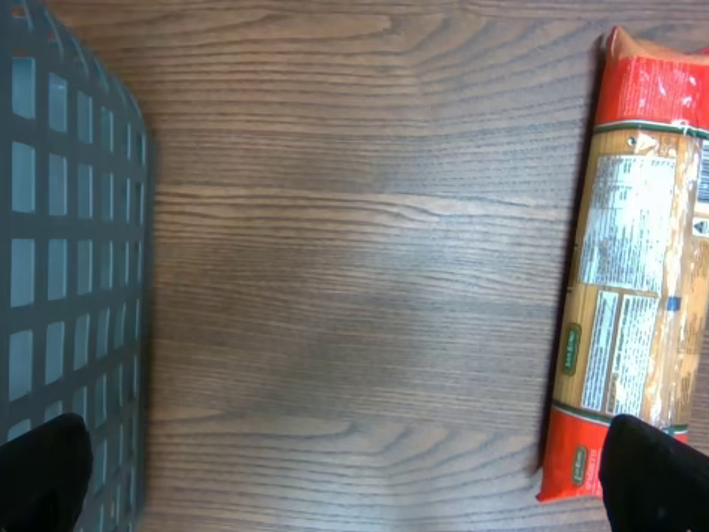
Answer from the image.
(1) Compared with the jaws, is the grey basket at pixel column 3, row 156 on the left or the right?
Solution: Left
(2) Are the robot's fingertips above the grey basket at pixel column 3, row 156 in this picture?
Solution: No
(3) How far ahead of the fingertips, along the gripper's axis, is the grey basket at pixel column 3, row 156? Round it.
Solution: 5 in
